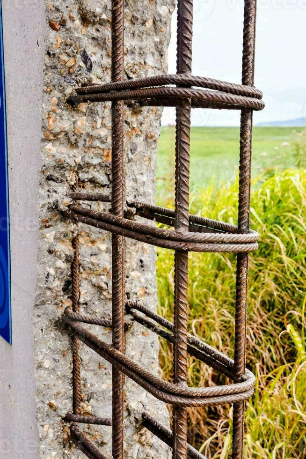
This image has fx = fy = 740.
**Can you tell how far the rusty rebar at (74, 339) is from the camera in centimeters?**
121.5

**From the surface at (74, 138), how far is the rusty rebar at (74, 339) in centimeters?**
32.8

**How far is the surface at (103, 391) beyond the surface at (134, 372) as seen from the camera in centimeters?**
23.9

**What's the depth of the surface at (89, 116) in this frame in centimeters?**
118.7

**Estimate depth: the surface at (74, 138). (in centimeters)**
117.9

